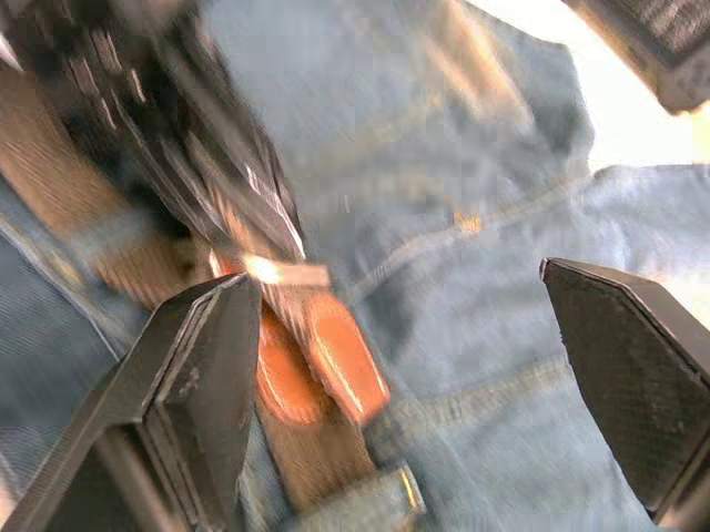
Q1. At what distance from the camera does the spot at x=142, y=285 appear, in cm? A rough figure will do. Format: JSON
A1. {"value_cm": 15}

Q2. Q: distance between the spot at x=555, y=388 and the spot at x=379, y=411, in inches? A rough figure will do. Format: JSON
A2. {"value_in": 4}

